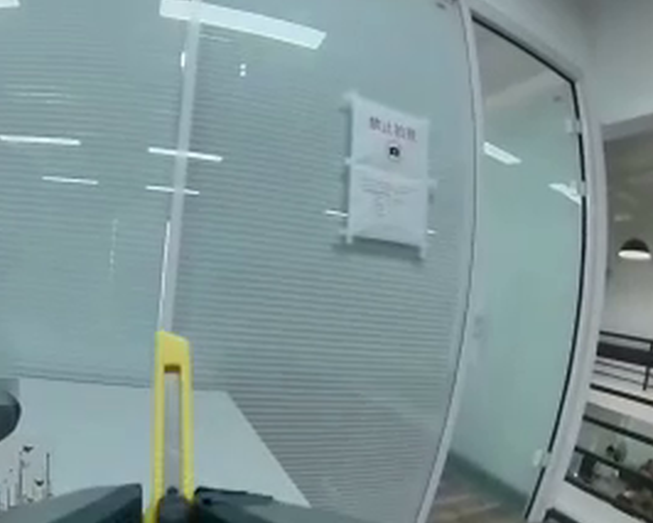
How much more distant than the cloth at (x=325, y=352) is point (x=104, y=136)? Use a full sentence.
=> I can't tell, because I don't see any cloth.
Please report the distance between the lens and point (x=239, y=371). Use a full sentence.
=> Seen from the camera, point (x=239, y=371) lies at a depth of 107.1 centimetres.
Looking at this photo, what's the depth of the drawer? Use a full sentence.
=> I can't find the drawer in this picture.
Along the viewing direction, how far away is the utility knife? Use a full sentence.
=> The distance between the lens and the utility knife is 11.0 centimetres.
Of point (x=283, y=379) and point (x=430, y=67), which one is farther from the camera? Use a full sentence.
=> Between point (x=430, y=67) and point (x=283, y=379), the one lying at greater depth is point (x=430, y=67).
